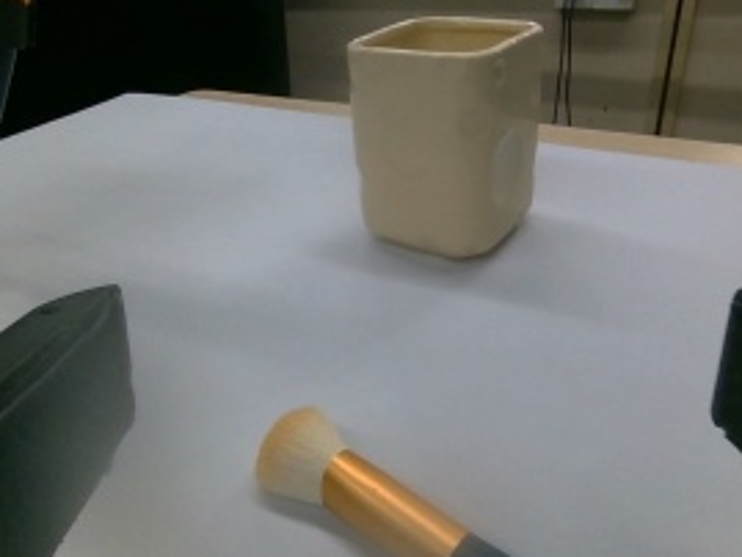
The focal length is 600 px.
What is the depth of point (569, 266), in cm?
30.8
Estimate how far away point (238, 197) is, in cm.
41.7
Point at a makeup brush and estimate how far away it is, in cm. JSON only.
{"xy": [313, 470], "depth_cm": 18.9}
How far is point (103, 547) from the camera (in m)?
0.19
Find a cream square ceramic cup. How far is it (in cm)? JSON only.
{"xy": [445, 70], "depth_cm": 26.5}
